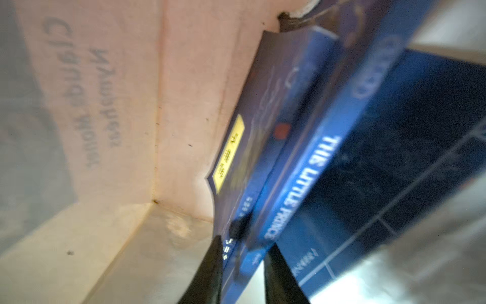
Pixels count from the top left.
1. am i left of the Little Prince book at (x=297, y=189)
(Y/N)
Y
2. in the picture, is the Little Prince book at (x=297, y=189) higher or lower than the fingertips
higher
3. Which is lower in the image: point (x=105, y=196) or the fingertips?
the fingertips
